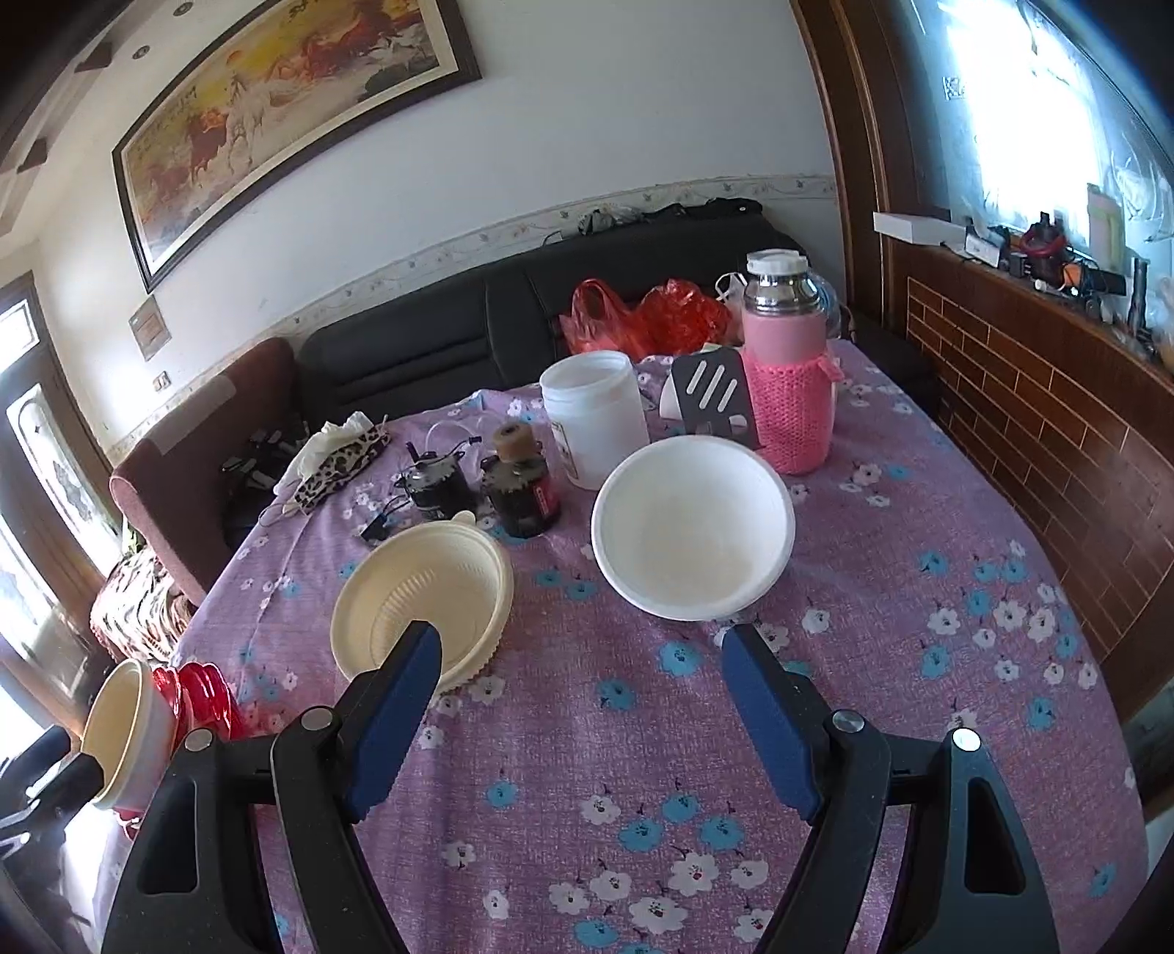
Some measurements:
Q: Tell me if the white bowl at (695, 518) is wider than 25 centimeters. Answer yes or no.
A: no
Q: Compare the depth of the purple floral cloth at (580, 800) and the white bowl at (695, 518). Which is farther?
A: the white bowl
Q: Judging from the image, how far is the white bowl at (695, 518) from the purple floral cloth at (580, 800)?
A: 205 millimeters
